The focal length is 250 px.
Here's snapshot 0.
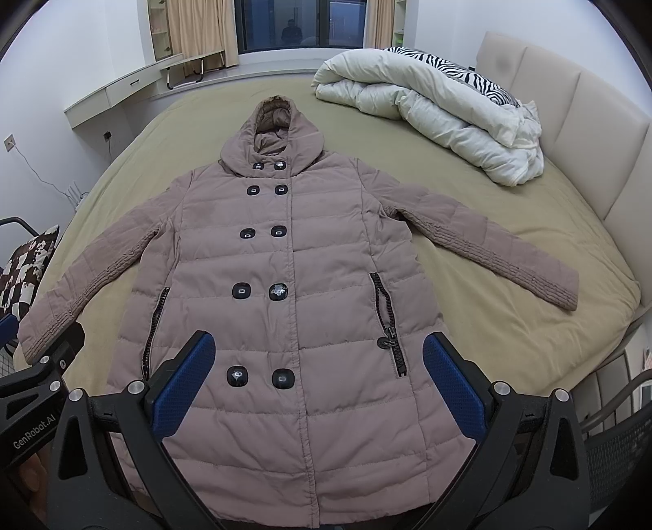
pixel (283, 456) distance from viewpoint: 0.21 meters
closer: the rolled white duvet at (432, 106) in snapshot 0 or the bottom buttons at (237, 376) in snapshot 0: the bottom buttons
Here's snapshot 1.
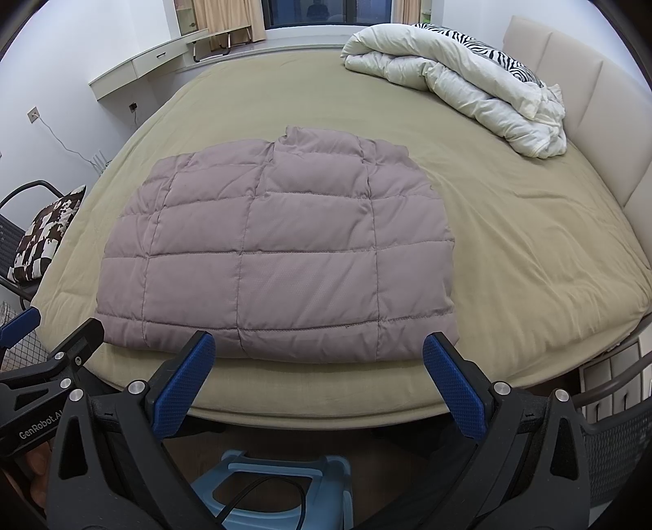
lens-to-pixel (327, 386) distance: 0.26 meters
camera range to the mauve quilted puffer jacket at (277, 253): 0.25 meters
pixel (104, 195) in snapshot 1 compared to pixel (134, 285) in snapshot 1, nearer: pixel (134, 285) in snapshot 1
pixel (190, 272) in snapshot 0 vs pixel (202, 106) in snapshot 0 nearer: pixel (190, 272) in snapshot 0
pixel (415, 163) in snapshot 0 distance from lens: 0.59 meters
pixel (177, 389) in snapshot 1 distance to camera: 0.07 meters
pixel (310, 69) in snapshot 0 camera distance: 2.02 meters
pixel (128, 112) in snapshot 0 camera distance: 1.79 meters
